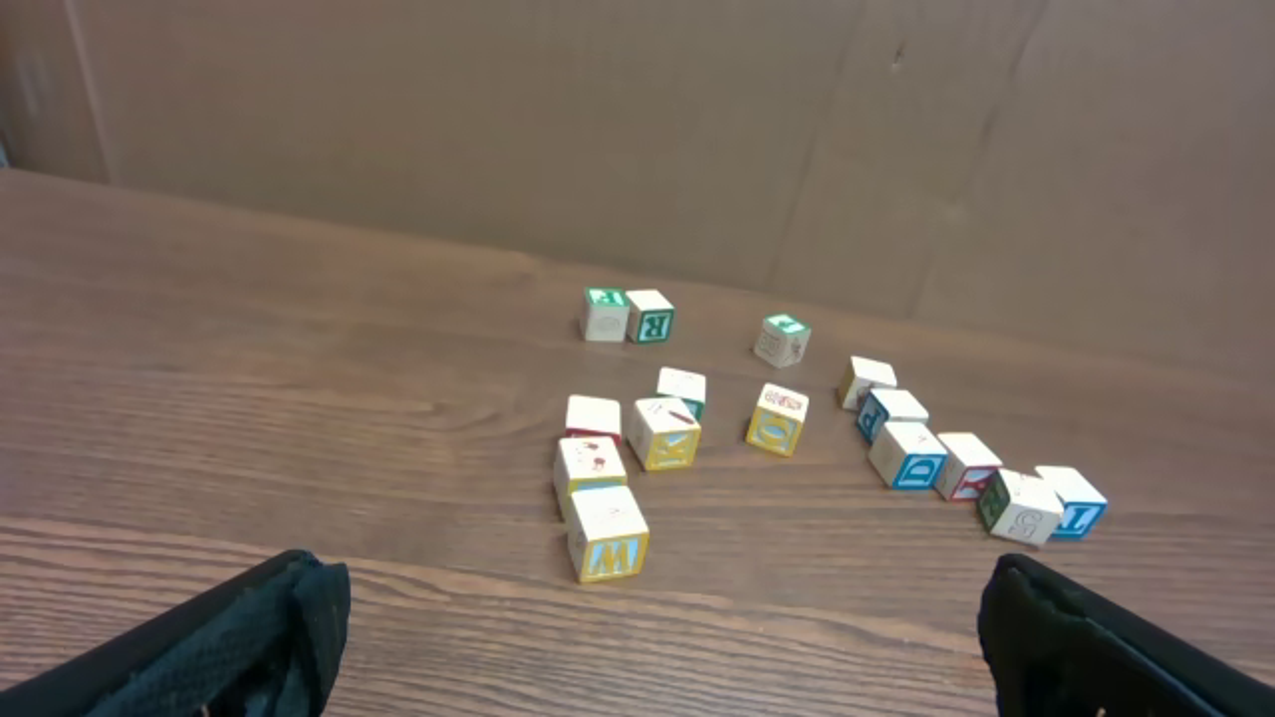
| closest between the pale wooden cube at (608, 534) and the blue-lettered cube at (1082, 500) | the pale wooden cube |
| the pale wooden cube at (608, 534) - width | 3.8 cm |
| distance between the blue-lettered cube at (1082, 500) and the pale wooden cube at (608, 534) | 28.5 cm |
